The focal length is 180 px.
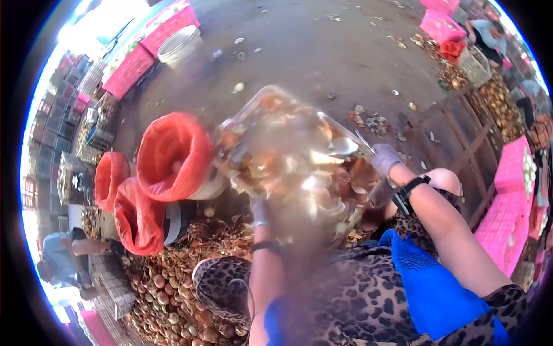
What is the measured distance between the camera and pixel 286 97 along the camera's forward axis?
579mm

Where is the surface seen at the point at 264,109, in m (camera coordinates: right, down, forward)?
(-0.090, -0.231, 0.554)

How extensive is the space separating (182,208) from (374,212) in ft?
2.586

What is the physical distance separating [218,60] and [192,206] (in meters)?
0.979

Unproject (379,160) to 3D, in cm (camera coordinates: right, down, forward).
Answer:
(23.2, -4.9, 43.0)

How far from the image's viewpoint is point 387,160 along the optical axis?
0.408m

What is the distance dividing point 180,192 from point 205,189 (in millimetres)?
176

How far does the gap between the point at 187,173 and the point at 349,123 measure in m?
0.735

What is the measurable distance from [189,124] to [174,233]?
18.71 inches

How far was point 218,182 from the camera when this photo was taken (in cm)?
70.3

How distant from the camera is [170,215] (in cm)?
58.0

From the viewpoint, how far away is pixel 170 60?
65.5cm

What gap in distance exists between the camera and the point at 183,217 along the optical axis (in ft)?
2.243

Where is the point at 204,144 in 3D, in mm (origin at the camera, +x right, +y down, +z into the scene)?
(-282, -110, 513)

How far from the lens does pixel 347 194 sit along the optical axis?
0.511 metres

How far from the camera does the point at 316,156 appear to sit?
0.477 m

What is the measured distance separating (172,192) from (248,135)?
0.975 feet

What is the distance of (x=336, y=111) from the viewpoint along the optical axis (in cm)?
83.9
